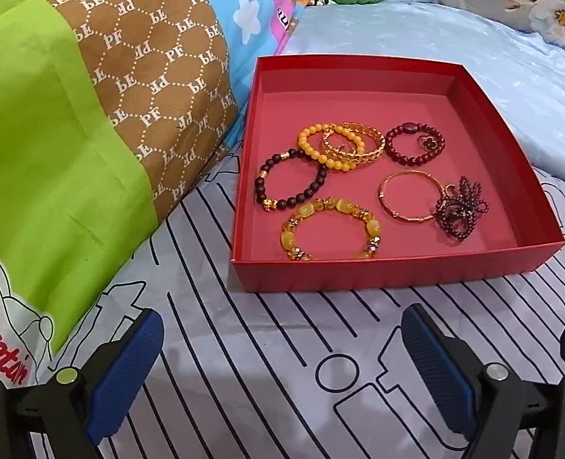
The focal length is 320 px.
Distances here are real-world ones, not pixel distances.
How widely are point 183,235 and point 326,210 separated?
0.114 meters

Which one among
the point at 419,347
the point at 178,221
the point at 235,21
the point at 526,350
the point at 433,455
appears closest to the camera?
the point at 419,347

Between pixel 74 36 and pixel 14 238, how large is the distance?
149mm

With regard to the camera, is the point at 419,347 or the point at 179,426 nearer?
the point at 419,347

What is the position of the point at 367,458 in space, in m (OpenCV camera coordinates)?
(0.047, 0.128, 0.138)

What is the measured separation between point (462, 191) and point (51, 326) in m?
0.348

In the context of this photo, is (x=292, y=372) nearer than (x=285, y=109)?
Yes

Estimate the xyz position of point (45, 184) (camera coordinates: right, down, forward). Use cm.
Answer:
(-16.9, -3.0, 17.7)

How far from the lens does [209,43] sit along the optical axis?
25.1 centimetres

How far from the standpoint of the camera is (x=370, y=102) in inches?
12.66

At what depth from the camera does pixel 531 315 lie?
182 mm

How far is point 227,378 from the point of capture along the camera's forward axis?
0.562 ft

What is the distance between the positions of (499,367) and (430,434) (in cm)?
11.4

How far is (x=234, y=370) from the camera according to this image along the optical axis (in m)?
0.175

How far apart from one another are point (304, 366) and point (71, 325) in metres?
0.170

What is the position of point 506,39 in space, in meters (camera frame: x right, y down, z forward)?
(0.646, -0.536, 0.606)

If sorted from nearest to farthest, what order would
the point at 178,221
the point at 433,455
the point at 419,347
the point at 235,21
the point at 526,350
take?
1. the point at 419,347
2. the point at 433,455
3. the point at 526,350
4. the point at 178,221
5. the point at 235,21

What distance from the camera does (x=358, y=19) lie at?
0.566 meters

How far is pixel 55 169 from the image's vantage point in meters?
0.181

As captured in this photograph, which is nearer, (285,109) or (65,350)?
(65,350)

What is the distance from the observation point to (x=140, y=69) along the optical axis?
0.712ft

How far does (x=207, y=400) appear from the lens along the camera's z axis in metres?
0.162
